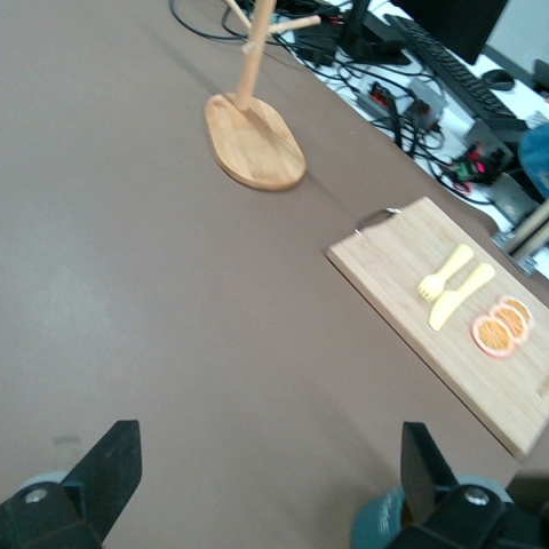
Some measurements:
> tool tip to the cup seen at (378,528), distance please
[A] 0.240 m
[B] 0.115 m
A
